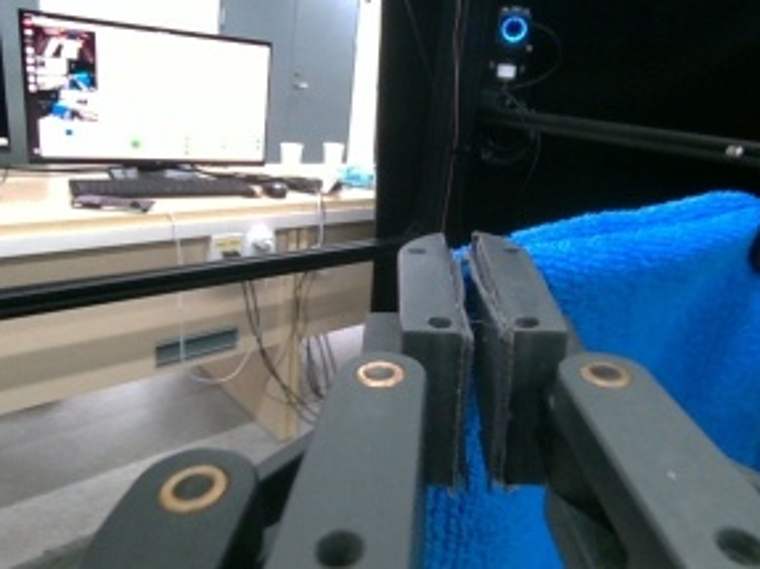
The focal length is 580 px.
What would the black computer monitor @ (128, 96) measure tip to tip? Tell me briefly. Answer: 601 mm or so.
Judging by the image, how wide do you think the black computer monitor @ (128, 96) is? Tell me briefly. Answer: About 361 mm across.
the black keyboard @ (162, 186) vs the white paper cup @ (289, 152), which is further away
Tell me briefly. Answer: The white paper cup is further away.
